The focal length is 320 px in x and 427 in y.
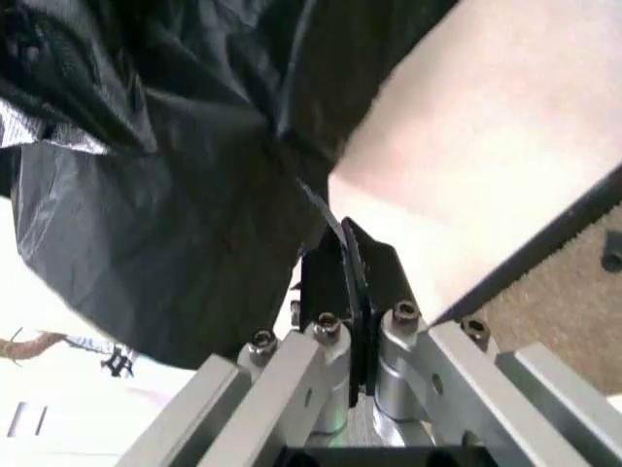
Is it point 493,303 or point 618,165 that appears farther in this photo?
point 493,303

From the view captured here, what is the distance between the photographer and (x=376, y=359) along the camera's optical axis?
97mm

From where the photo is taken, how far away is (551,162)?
0.39m

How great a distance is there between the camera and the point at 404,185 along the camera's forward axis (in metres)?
0.40

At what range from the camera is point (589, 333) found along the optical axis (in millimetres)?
449

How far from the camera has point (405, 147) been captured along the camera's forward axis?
1.198 ft

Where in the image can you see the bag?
(176, 196)

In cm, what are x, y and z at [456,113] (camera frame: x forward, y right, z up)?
(34.0, 16.2, 9.9)

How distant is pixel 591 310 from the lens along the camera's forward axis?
452mm

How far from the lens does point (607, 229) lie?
0.45 meters

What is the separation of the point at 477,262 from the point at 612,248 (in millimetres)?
170

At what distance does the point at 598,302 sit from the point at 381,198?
339 millimetres

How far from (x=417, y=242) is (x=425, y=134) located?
154 mm

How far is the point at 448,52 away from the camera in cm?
29.9

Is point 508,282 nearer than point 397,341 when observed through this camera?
No

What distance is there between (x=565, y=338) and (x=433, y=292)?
0.19 metres

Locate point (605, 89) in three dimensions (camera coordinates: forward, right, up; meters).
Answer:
(0.332, 0.318, 0.116)

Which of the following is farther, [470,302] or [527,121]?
[470,302]
